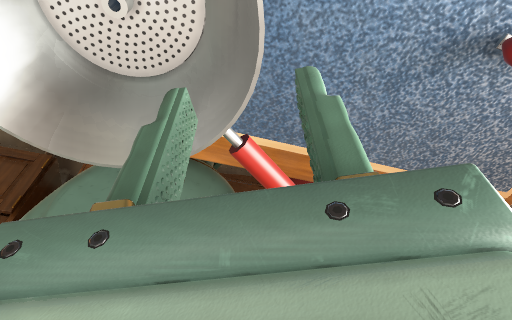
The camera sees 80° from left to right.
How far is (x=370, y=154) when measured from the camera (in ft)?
1.261

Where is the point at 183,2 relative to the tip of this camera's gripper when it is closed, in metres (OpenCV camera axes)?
(-0.049, -0.088, 0.082)

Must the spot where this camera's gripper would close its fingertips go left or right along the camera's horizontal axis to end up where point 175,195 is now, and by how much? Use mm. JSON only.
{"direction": "left", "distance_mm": 24}

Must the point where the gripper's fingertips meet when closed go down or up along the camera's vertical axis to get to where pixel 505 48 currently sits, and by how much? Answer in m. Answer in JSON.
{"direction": "up", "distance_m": 0.067}

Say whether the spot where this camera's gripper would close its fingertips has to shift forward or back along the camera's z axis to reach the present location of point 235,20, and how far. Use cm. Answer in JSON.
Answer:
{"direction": "forward", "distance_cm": 4.7}

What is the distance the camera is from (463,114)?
34.7 cm

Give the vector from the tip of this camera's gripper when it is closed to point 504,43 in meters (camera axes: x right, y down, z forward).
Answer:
(0.231, -0.074, 0.128)

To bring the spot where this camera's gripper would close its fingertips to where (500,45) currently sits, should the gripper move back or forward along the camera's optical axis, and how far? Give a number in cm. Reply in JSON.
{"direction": "forward", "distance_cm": 13.4}

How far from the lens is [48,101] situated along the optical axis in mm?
237

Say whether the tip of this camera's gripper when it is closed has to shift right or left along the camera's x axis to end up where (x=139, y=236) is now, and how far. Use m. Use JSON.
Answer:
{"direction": "left", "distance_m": 0.018}

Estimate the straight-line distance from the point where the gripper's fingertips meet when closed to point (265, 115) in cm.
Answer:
19.6

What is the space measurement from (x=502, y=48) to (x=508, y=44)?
1.0cm

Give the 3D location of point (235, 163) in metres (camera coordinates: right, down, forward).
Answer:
(-0.027, 0.005, 0.405)

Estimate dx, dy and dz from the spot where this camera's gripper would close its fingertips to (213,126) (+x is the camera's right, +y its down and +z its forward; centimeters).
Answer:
(-2.6, 0.6, 7.8)

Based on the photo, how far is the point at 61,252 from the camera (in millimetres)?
64

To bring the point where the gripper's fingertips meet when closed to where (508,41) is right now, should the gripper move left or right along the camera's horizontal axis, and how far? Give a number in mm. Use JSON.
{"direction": "right", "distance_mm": 231}

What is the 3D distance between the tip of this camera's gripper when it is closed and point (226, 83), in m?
0.077

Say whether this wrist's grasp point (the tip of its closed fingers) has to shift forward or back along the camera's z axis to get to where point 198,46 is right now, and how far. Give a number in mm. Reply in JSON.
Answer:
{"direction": "forward", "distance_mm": 99}

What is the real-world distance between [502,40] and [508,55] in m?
0.024
